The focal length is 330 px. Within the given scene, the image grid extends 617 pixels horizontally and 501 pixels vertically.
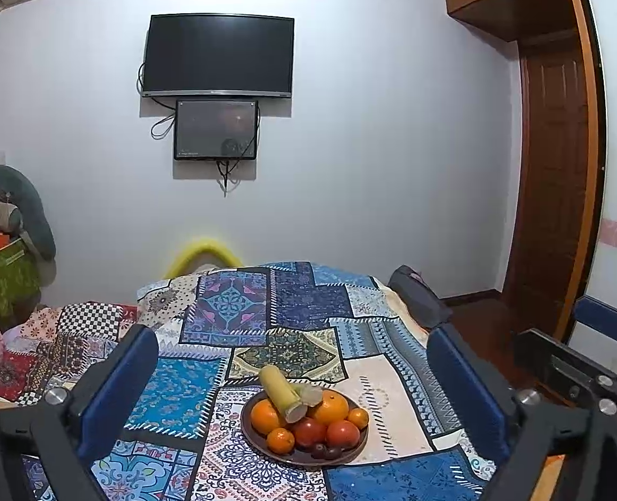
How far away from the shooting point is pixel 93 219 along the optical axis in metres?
1.39

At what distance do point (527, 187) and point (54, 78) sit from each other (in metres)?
3.03

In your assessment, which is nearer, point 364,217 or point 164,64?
point 164,64

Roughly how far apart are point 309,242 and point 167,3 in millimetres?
1511

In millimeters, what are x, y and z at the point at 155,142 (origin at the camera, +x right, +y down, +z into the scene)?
(-741, -518, 1398)

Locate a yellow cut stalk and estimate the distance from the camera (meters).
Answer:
[280, 390], 0.424 meters

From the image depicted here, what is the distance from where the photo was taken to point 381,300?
904mm

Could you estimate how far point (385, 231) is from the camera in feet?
6.16

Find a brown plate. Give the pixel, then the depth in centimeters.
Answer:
(261, 446), 39.0 centimeters

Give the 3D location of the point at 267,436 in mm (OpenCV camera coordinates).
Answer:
(-58, 274, 423)

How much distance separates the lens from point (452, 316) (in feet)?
6.74

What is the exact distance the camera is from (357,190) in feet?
5.76

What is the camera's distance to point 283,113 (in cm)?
153.3

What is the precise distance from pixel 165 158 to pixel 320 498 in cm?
152.0

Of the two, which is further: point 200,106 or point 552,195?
point 552,195

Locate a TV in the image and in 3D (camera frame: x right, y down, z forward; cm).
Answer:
(220, 55), at (-41.0, -92.1, 130.6)

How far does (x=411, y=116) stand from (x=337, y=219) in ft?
2.49

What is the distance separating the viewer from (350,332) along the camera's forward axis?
2.470 ft

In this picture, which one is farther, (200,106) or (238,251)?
(238,251)

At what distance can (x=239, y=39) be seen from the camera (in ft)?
4.29
